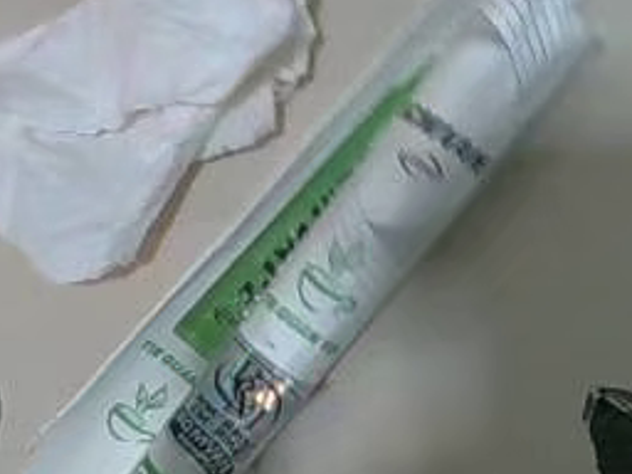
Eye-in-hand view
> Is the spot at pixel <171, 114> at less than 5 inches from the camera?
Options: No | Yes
No
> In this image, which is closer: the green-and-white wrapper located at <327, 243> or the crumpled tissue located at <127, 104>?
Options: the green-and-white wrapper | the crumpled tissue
the green-and-white wrapper
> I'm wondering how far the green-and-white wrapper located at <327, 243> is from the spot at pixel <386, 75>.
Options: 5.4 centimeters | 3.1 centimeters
3.1 centimeters
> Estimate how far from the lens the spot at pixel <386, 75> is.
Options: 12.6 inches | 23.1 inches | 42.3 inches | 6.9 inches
6.9 inches
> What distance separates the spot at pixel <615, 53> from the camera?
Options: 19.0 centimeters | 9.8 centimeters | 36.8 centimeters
19.0 centimeters
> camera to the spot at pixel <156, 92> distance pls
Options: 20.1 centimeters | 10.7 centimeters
20.1 centimeters
